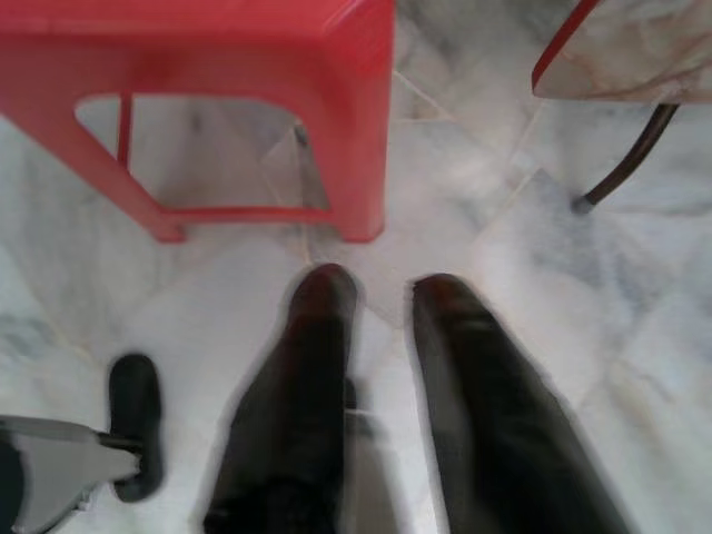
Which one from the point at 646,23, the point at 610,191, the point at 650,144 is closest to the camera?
the point at 646,23

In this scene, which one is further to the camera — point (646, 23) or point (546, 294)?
point (546, 294)

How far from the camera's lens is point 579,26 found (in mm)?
321

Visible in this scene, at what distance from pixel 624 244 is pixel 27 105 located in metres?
0.734

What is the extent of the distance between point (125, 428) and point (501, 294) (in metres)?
0.525

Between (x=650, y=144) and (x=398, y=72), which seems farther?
(x=398, y=72)

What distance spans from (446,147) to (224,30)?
49.4cm

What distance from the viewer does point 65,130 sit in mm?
327

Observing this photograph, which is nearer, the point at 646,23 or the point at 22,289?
the point at 646,23

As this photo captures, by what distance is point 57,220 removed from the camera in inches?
25.06

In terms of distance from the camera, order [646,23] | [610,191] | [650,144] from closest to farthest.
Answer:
[646,23] < [650,144] < [610,191]

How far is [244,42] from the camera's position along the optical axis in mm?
224

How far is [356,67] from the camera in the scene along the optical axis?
0.253m

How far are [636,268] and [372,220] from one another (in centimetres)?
42.5

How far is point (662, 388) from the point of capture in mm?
642

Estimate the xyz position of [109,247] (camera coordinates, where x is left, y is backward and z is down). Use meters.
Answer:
(0.341, -0.634, -0.020)

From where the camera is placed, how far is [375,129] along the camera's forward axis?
1.106 ft

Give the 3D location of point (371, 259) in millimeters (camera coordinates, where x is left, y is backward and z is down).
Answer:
(-32, -641, -2)

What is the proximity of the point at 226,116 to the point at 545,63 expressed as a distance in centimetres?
44.9

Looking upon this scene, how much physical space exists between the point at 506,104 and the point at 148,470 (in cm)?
69.7

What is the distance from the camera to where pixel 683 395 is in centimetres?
64.2

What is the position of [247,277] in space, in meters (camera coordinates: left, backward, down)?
(0.144, -0.633, 0.023)

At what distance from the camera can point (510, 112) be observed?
26.47 inches
